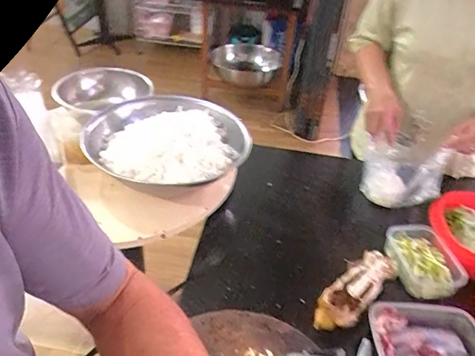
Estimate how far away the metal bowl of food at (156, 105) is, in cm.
98.2
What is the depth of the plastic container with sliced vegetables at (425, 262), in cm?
86.0
